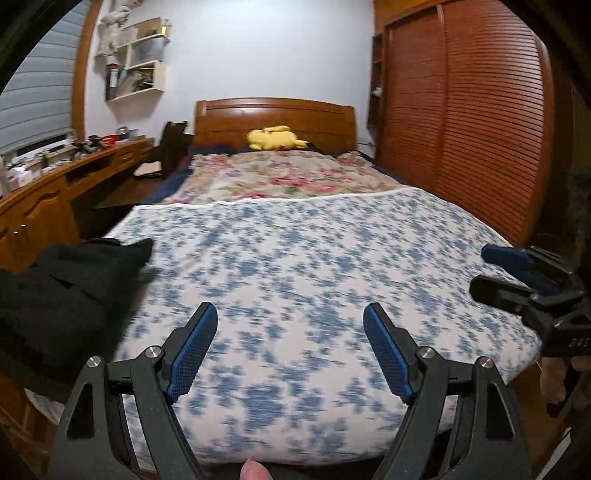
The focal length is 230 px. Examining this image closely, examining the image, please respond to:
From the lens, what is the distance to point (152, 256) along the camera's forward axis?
1.592 ft

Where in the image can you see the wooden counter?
(40,199)

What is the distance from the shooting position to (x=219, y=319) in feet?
1.150

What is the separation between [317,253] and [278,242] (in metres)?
0.104

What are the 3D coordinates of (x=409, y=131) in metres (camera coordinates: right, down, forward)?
(0.795, -0.788, 1.219)

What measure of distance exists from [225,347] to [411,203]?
86.7 cm

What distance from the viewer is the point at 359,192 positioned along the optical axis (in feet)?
3.233

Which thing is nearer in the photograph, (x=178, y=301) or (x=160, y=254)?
(x=178, y=301)

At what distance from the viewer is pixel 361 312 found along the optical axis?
38.3 cm

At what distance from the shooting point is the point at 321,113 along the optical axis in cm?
176.4

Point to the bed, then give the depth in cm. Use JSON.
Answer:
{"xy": [314, 266], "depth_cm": 50.2}

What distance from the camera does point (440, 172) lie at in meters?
1.008

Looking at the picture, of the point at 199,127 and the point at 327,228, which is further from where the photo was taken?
the point at 199,127

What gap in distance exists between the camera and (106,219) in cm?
97.3

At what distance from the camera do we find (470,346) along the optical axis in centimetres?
27.8

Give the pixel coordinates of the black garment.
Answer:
[62, 288]

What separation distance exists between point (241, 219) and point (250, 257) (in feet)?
0.659

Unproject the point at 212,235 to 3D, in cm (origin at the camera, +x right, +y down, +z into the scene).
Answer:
(-20.4, -3.9, 58.2)

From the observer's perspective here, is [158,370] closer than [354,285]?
Yes

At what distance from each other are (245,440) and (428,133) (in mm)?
1518
